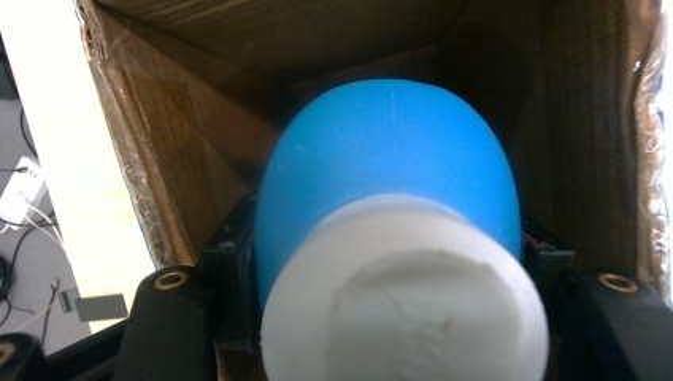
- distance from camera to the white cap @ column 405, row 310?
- The white cap @ column 405, row 310 is at a depth of 0.053 m.
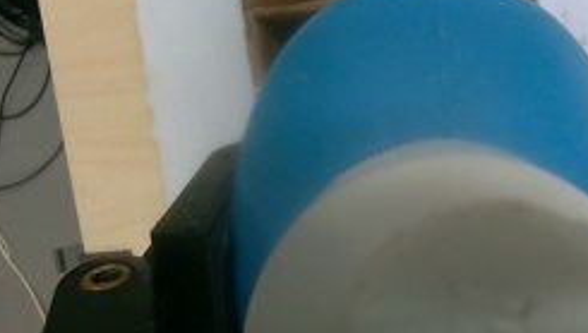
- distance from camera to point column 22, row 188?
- Point column 22, row 188 is at a depth of 1.201 m.
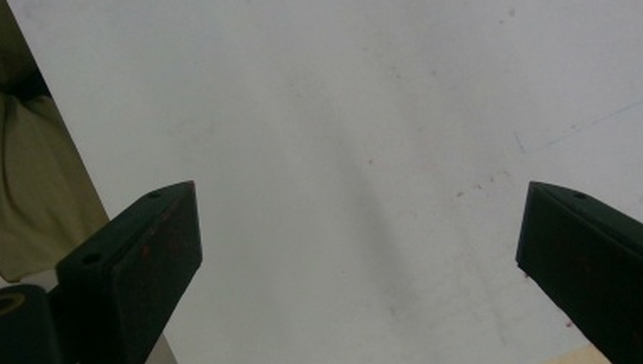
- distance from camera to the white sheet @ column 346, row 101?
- The white sheet @ column 346, row 101 is at a depth of 0.218 m.
